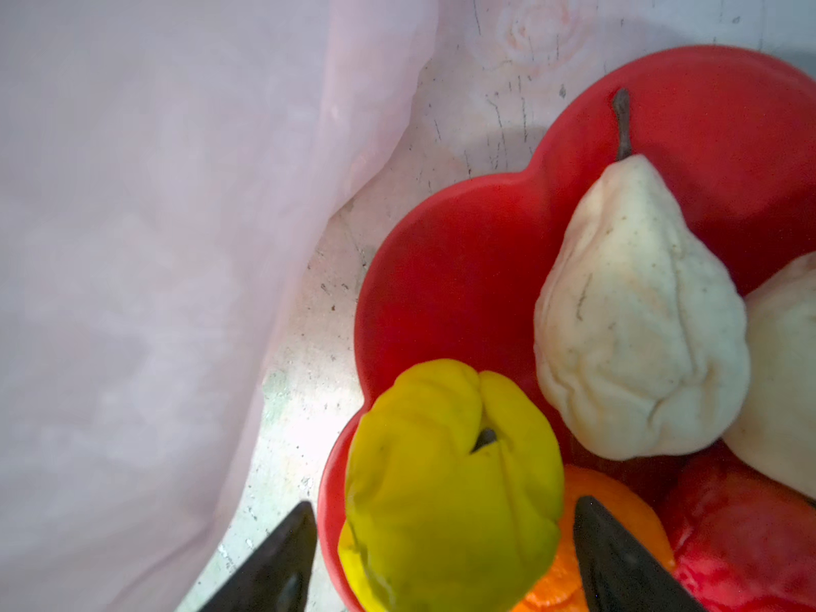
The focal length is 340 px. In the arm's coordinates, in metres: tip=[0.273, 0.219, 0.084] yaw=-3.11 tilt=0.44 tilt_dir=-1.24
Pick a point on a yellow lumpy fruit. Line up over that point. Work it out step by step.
Yellow lumpy fruit: pixel (446, 488)
Spot straight below the gripper: (437, 509)
Error right in the image ~ 0.003 m
Error up in the image ~ 0.011 m
Image right, in the arm's axes = (cos(yaw), sin(yaw)) = (cos(-3.11), sin(-3.11)) = (-1.000, -0.032)
Image up, in the arm's axes = (-sin(yaw), cos(yaw)) = (0.032, -1.000)
Move = error right * image right + error up * image up = 0.003 * (-1.000, -0.032) + 0.011 * (0.032, -1.000) = (-0.003, -0.011) m
New position = tip + move = (0.273, 0.219) + (-0.003, -0.011) = (0.270, 0.208) m
Length of the move = sqrt((-0.003)**2 + (-0.011)**2) = 0.011 m
Lined up already (within 0.02 m)? 0.011 < 0.02, so yes
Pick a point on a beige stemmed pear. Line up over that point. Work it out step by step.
Beige stemmed pear: pixel (638, 328)
Spot straight below the gripper: (437, 509)
Error right in the image ~ 0.054 m
Error up in the image ~ 0.047 m
Image right, in the arm's axes = (cos(yaw), sin(yaw)) = (cos(-3.11), sin(-3.11)) = (-1.000, -0.032)
Image up, in the arm's axes = (-sin(yaw), cos(yaw)) = (0.032, -1.000)
Move = error right * image right + error up * image up = 0.054 * (-1.000, -0.032) + 0.047 * (0.032, -1.000) = (-0.052, -0.049) m
New position = tip + move = (0.273, 0.219) + (-0.052, -0.049) = (0.221, 0.170) m
Length of the move = sqrt((-0.052)**2 + (-0.049)**2) = 0.071 m
Lined up already (within 0.02 m)? 0.071 >= 0.02, so no
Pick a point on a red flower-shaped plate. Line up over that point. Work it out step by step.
Red flower-shaped plate: pixel (446, 276)
Spot straight below the gripper: (437, 509)
Error right in the image ~ -0.002 m
Error up in the image ~ 0.062 m
Image right, in the arm's axes = (cos(yaw), sin(yaw)) = (cos(-3.11), sin(-3.11)) = (-1.000, -0.032)
Image up, in the arm's axes = (-sin(yaw), cos(yaw)) = (0.032, -1.000)
Move = error right * image right + error up * image up = -0.002 * (-1.000, -0.032) + 0.062 * (0.032, -1.000) = (0.004, -0.062) m
New position = tip + move = (0.273, 0.219) + (0.004, -0.062) = (0.277, 0.157) m
Length of the move = sqrt(0.004**2 + (-0.062)**2) = 0.062 m
Lined up already (within 0.02 m)? 0.062 >= 0.02, so no
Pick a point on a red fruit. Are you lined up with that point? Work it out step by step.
Red fruit: pixel (770, 539)
Spot straight below the gripper: (437, 509)
Error right in the image ~ 0.092 m
Error up in the image ~ -0.008 m
Image right, in the arm's axes = (cos(yaw), sin(yaw)) = (cos(-3.11), sin(-3.11)) = (-1.000, -0.032)
Image up, in the arm's axes = (-sin(yaw), cos(yaw)) = (0.032, -1.000)
Move = error right * image right + error up * image up = 0.092 * (-1.000, -0.032) + (-0.008) * (0.032, -1.000) = (-0.092, 0.005) m
New position = tip + move = (0.273, 0.219) + (-0.092, 0.005) = (0.181, 0.224) m
Length of the move = sqrt((-0.092)**2 + 0.005**2) = 0.092 m
Lined up (within 0.02 m)? 0.092 >= 0.02, so no
